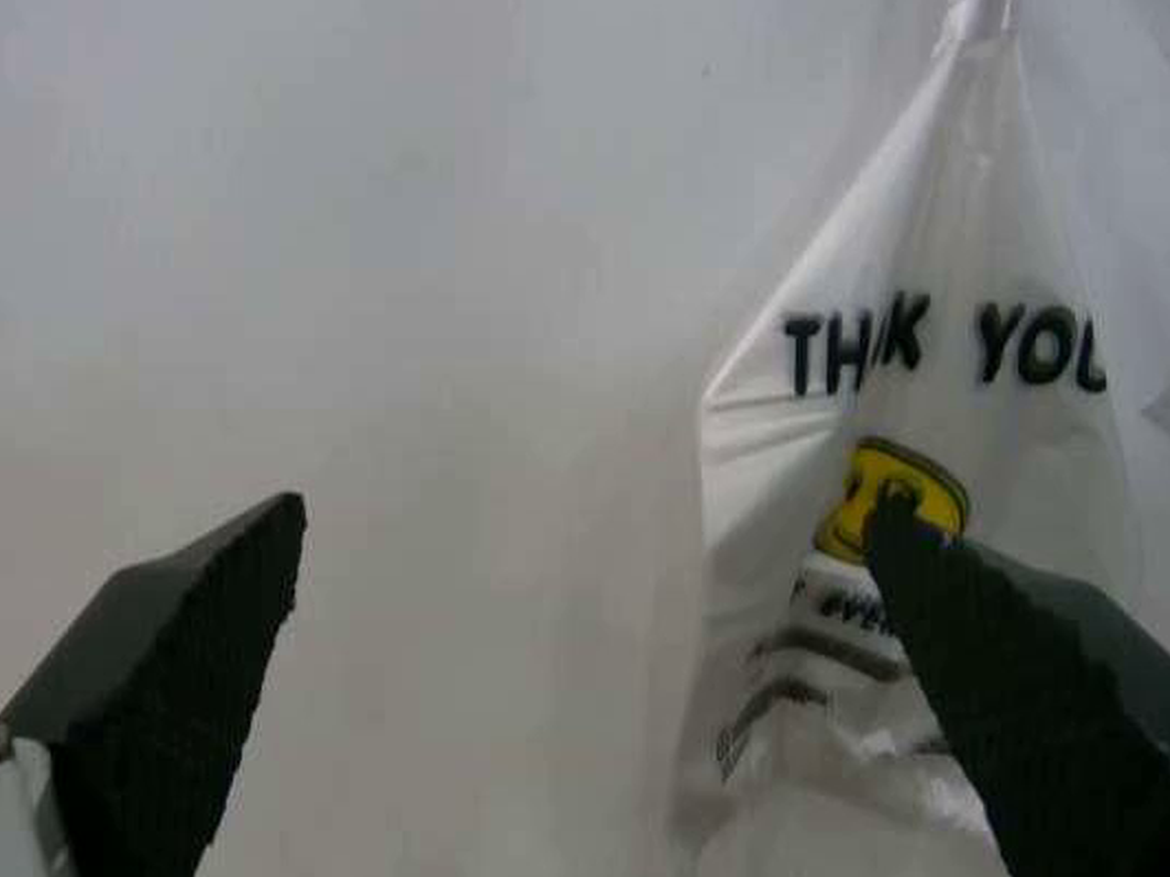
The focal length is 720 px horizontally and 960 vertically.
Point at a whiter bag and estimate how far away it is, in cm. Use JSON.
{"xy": [918, 354], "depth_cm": 42.3}
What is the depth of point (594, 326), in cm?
42.2
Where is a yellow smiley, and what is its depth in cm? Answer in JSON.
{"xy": [880, 460], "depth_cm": 44.0}
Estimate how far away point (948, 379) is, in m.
0.42
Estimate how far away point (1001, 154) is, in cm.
39.6
